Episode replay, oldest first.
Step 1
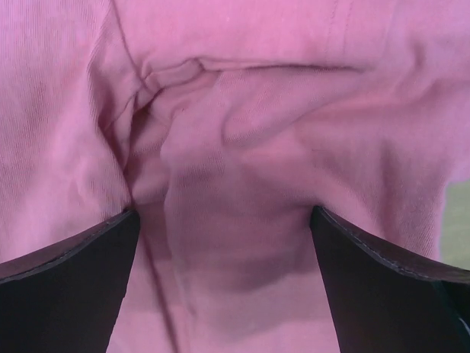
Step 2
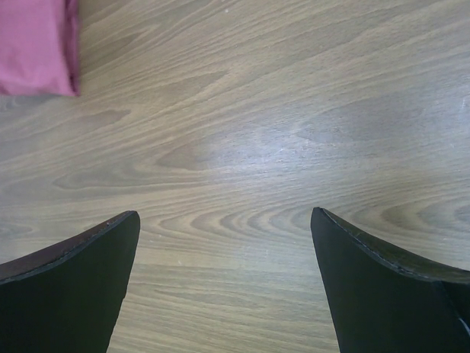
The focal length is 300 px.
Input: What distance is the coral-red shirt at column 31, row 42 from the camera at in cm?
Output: 38.1
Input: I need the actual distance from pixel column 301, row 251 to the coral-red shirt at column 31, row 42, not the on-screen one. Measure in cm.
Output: 41.5
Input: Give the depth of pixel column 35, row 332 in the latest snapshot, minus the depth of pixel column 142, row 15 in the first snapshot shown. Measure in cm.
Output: -4.4
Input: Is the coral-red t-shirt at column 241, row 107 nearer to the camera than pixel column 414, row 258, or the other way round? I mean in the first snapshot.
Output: pixel column 414, row 258
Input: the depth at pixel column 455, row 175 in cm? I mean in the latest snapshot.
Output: 18.3
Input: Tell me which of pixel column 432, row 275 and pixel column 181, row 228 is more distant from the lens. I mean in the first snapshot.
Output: pixel column 181, row 228
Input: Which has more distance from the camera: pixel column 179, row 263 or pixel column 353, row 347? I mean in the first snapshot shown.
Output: pixel column 179, row 263
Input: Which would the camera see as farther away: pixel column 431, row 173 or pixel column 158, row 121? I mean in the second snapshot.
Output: pixel column 158, row 121
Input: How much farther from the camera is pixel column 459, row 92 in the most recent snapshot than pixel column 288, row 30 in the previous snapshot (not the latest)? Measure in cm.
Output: 6.8
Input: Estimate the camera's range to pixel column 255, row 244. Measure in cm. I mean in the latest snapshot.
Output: 26.0
